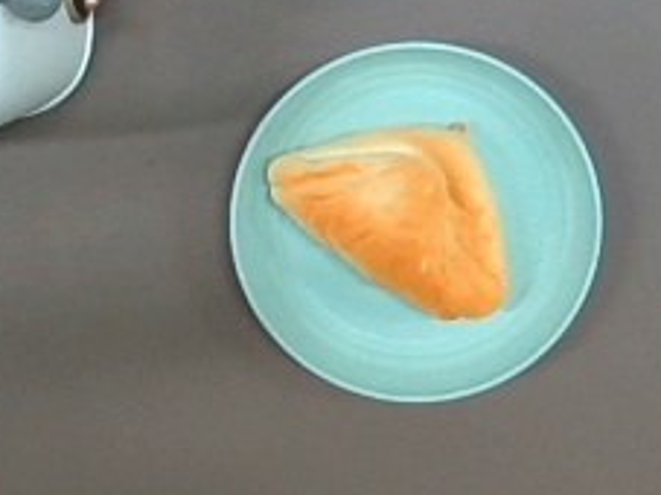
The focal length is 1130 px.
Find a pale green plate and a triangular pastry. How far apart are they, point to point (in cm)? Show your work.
Pale green plate: pixel (359, 336), depth ~ 62.7 cm
Triangular pastry: pixel (397, 196), depth ~ 57.7 cm
Offset across the image ~ 8.3 cm
Depth offset = 62.7 - 57.7 = 5.0 cm
Straight-line distance = sqrt(offset across the image**2 + depth offset**2) = sqrt(8.3**2 + 5.0**2) = 9.7 cm
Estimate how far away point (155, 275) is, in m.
0.633
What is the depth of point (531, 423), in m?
0.645
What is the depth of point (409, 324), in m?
0.625
